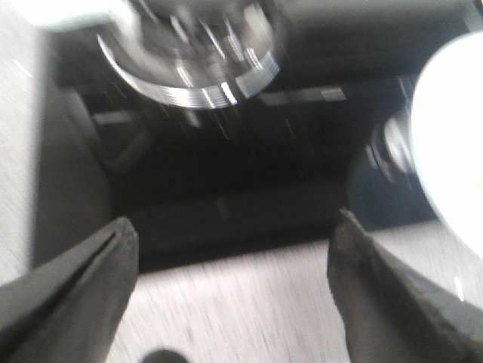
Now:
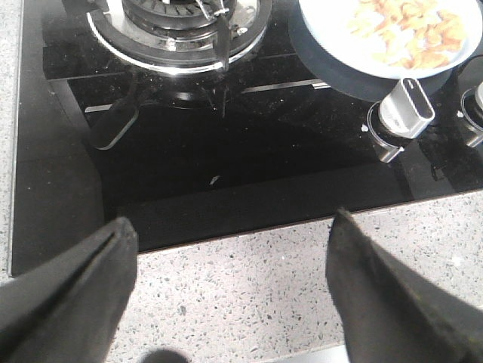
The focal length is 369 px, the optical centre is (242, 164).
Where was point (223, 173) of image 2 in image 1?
[229, 192]
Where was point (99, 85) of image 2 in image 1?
[109, 106]
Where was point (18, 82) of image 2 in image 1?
[31, 102]
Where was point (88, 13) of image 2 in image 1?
[98, 33]
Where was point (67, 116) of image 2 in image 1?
[78, 136]
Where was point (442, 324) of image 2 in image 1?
on the gripper
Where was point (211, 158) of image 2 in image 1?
[217, 178]
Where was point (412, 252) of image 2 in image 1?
hidden
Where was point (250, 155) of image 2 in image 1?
[255, 176]
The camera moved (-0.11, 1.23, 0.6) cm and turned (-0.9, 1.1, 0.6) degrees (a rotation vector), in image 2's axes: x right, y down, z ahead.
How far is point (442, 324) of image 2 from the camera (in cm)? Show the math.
Same point in image 1: it moves with the camera, so can't triangulate
Depth ~ 6.6 cm
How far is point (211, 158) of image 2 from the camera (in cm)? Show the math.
Same point in image 1: (217, 178)
Lens distortion: small
Corrected for the turn = (217, 178) rotated by (0.9, -1.1, -0.6) degrees = (210, 173)
Shift in y = 173 - 158 = 15 px
Pixels from centre = 173 - 164 = 9 px
Depth = (focal length * move down - pixels from centre * move ahead) / shift = (369 * 1.23 - 9 * 0.6) / 15 = (453.87 - 5.4) / 15 = 448.47 / 15 = 29.9 cm
